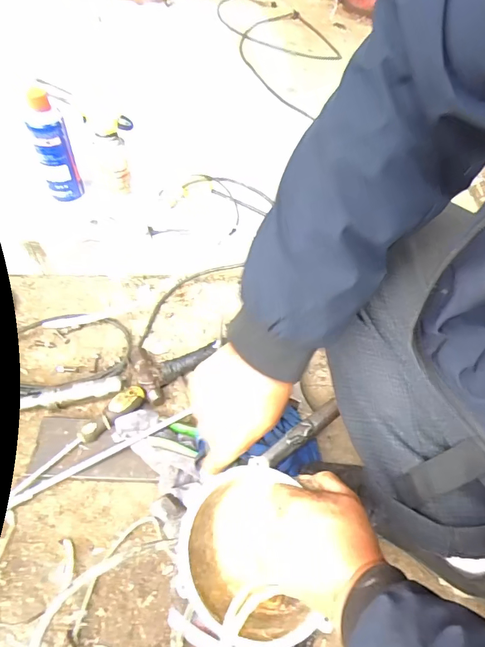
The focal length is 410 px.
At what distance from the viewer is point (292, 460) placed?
1.896 ft

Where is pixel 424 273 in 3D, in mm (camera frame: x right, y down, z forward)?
(168, -46, 379)

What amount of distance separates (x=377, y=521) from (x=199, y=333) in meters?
0.416

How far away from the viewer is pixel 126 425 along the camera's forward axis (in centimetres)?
61.1

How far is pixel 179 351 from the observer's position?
717 millimetres

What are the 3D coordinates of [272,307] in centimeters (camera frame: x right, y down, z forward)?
(2.4, -1.3, 32.8)

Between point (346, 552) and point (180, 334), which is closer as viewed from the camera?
point (346, 552)

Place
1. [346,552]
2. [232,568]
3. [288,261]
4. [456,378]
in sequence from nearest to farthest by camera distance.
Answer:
[456,378] < [288,261] < [346,552] < [232,568]

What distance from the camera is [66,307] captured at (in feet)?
2.500

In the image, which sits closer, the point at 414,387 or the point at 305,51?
the point at 414,387

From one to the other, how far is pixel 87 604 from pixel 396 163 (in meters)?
0.573

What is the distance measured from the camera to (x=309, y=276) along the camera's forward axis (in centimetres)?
31.0

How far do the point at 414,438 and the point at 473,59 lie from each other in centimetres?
35.5

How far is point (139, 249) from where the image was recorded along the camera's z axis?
30.49 inches

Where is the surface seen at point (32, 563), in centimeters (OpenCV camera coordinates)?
(-26.5, 30.2, 51.8)

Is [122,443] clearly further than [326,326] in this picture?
Yes

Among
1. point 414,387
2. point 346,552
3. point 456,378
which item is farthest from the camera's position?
point 414,387

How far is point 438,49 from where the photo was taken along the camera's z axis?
217 mm

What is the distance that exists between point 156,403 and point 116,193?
429 mm

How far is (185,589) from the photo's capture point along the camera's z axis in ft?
1.424

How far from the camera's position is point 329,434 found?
0.638 metres

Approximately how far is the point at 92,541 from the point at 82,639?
0.102 metres

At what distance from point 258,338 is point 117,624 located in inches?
15.95
